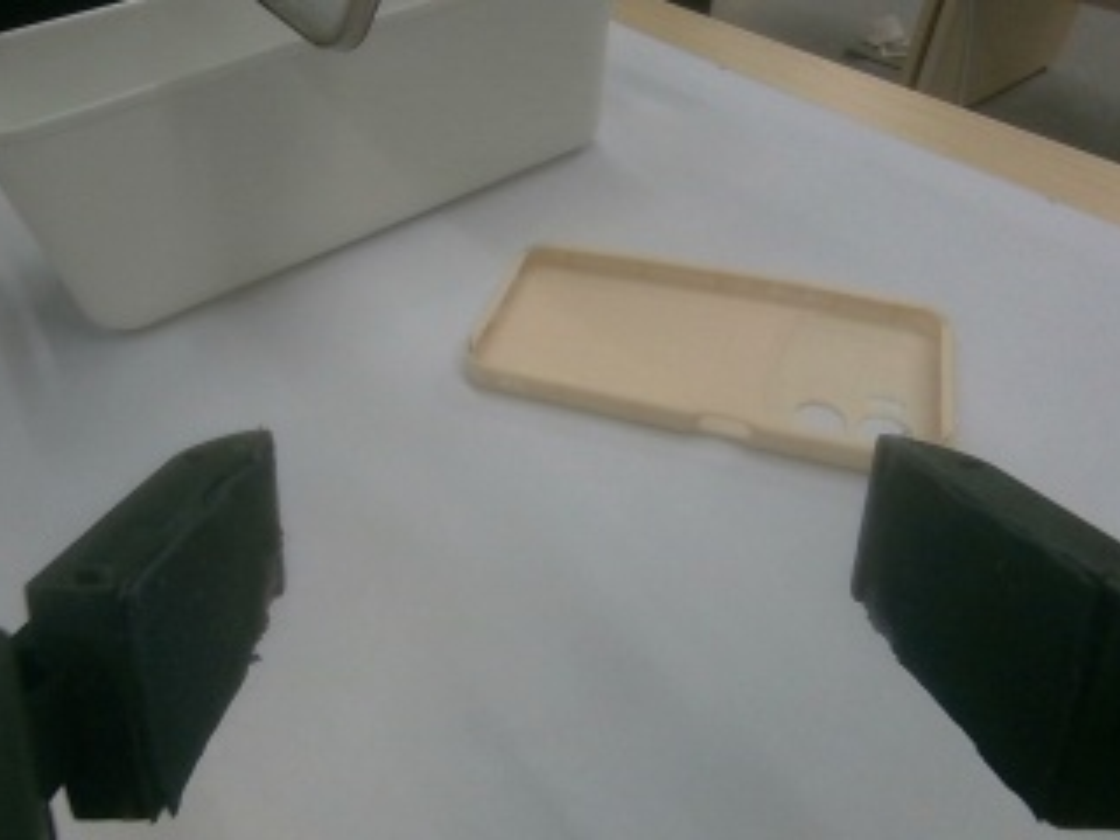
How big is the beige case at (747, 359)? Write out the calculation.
Real size ≈ 17.0 cm
Opposite edges: (491, 308), (951, 400)
Size in pixels = √((951 - 491)² + (400 - 308)²) = 469 px
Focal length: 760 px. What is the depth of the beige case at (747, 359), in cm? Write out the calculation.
Distance = focal length · real size / size in pixels = 760 · 17.0 / 469 = 27.5 cm
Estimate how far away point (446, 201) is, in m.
0.363
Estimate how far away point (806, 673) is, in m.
0.203
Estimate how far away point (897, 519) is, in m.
0.090
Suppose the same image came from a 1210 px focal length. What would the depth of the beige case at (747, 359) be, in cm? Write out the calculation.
Distance = focal length · real size / size in pixels = 1210 · 17.0 / 469 = 43.9 cm
